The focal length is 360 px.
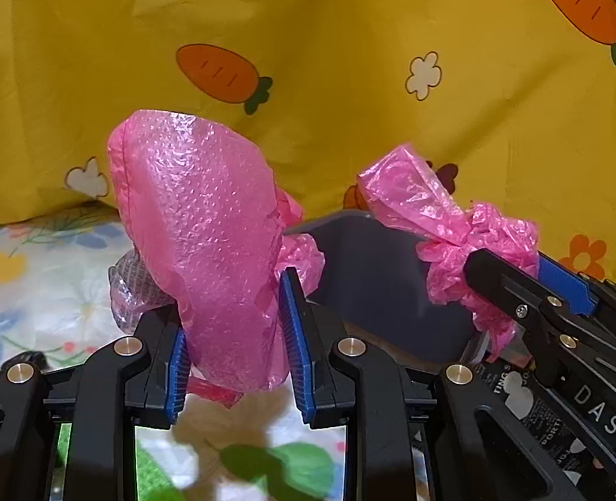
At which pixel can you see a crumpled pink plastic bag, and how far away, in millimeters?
(198, 240), 77 millimeters

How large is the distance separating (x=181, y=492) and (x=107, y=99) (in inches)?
16.65

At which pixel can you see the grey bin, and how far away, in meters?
(369,281), 0.502 meters

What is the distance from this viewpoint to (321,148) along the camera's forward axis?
1.982 feet

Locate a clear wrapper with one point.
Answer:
[133, 287]

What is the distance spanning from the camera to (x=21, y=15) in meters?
0.192

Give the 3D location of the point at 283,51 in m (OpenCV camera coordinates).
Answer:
(-0.030, -0.310, 0.503)

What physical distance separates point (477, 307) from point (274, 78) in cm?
49.5

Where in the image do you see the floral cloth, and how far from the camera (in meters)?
(19, 277), 0.304 meters

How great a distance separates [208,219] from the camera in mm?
78

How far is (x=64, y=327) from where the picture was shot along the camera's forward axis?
0.284 m

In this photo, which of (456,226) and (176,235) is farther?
(456,226)

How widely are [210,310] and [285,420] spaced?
0.743ft

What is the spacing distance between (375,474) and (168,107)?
50.8cm

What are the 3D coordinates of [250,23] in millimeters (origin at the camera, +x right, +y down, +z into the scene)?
(-74, -327, 444)

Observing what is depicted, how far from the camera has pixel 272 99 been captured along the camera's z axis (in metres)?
0.550

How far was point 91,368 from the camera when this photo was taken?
6.7cm

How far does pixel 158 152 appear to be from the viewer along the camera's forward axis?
0.242 ft

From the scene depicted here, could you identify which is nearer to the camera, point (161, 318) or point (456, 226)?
point (161, 318)

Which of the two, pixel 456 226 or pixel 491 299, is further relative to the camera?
pixel 456 226

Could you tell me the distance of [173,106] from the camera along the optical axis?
0.455 m
